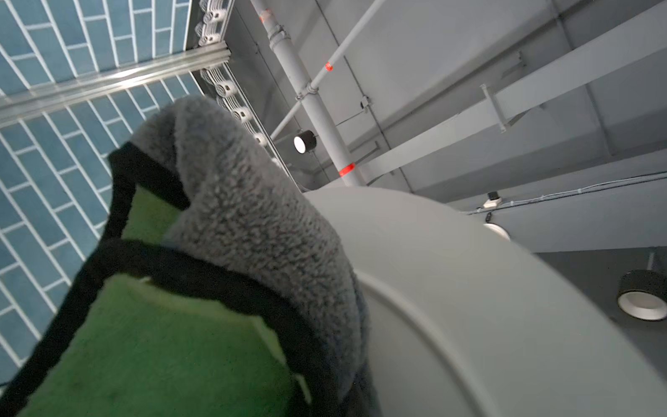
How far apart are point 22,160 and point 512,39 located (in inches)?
87.48

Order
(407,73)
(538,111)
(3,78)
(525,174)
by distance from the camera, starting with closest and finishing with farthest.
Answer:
1. (3,78)
2. (538,111)
3. (525,174)
4. (407,73)

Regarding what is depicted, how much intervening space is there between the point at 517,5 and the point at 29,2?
6.883 feet

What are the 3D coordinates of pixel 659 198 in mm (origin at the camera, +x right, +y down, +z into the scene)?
(1511, -46, 1345)

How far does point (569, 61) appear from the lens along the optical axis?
53.89 inches

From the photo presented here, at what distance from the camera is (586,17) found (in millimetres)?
1508

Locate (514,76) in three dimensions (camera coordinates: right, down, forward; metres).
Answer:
(1.135, -0.774, 1.793)

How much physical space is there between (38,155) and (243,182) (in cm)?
74.7

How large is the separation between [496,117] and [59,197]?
191.7 cm

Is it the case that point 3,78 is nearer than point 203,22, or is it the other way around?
point 3,78

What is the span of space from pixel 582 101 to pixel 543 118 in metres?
0.190

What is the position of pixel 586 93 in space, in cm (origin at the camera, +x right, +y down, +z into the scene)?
(141.3, -60.5, 161.3)

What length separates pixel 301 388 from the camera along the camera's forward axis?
0.067m

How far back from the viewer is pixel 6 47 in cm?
43.8

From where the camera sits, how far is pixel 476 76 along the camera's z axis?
75.39 inches

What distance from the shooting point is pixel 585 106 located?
1636 mm

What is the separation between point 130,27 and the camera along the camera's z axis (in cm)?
54.7

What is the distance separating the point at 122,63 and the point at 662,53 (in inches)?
86.17

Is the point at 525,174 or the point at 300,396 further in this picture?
the point at 525,174

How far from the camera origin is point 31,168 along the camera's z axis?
0.533 metres

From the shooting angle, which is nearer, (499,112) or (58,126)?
(58,126)

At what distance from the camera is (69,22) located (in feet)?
1.522

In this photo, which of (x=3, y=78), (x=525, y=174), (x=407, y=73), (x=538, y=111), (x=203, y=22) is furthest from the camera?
(x=407, y=73)
